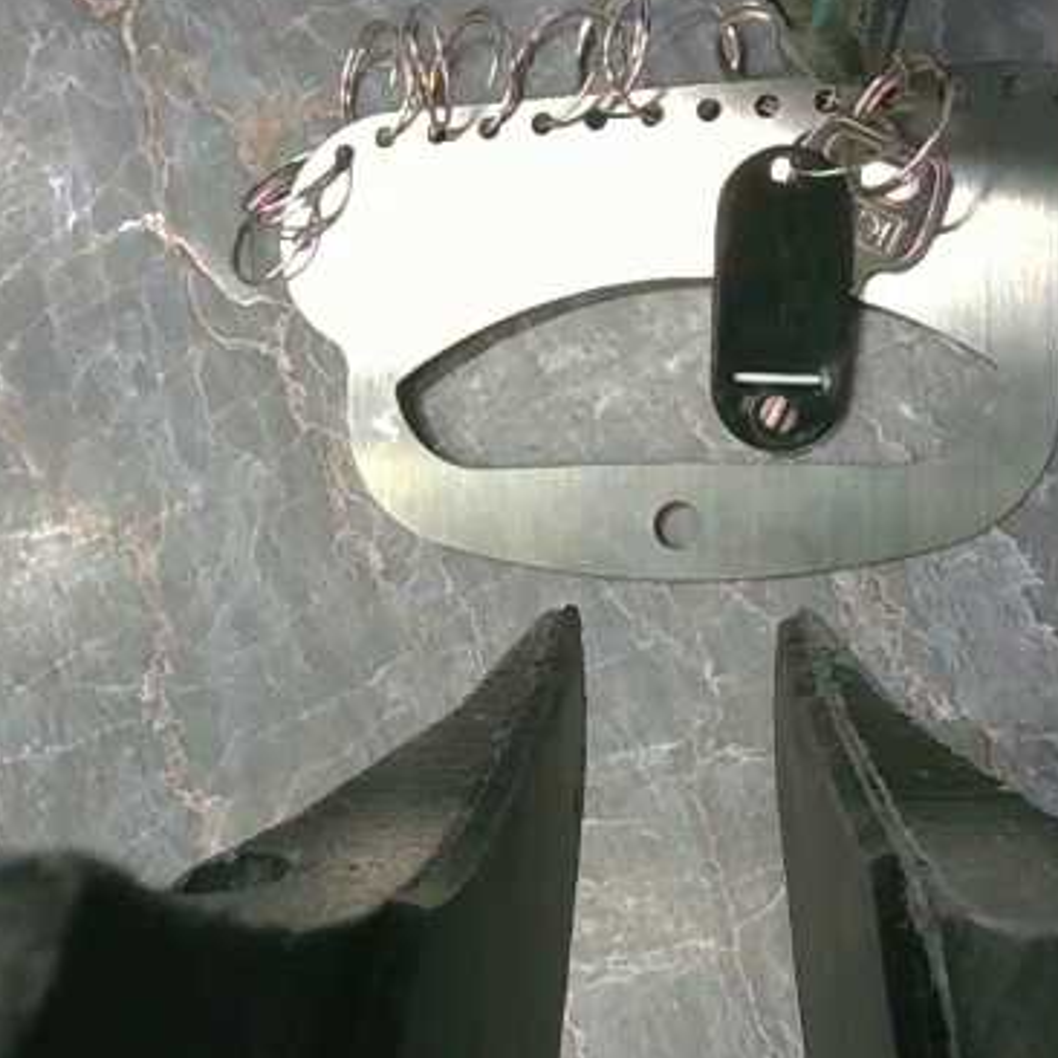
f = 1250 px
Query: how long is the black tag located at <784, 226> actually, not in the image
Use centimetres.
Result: 5.0 centimetres.
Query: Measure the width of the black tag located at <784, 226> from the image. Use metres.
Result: 0.022 metres.
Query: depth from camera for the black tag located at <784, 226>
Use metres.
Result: 0.201 metres.
